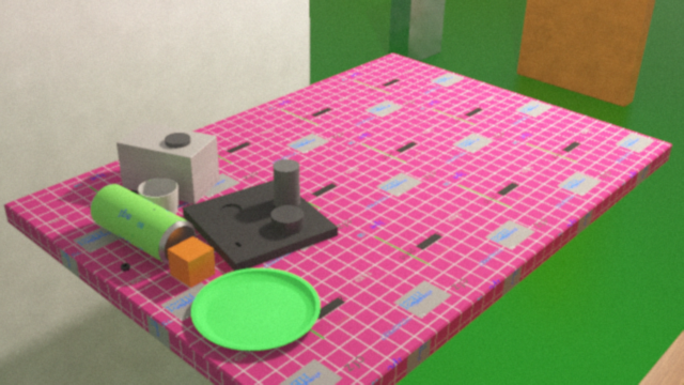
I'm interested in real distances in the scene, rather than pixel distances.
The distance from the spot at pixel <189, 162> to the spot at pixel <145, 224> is 0.127 m.
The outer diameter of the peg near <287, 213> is 0.039 m.
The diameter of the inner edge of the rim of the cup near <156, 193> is 0.046 m.
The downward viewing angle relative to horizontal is 31°.
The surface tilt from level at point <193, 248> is 0°.
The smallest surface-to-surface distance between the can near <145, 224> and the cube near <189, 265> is 0.008 m.
